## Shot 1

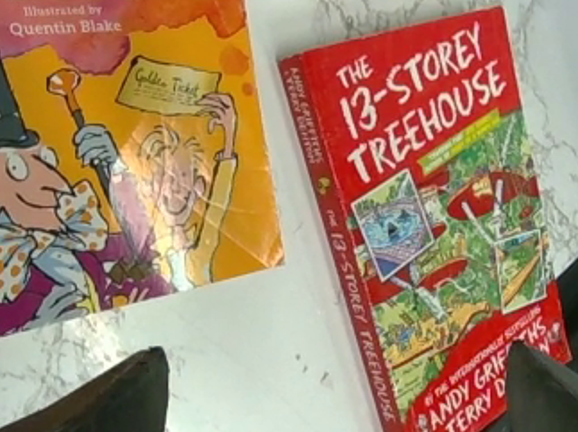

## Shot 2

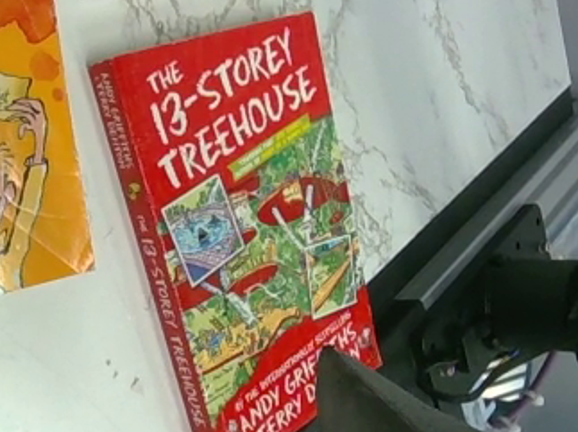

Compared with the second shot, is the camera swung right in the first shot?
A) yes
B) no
B
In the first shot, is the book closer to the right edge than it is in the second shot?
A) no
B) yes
B
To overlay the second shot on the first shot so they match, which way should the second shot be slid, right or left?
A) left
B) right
B
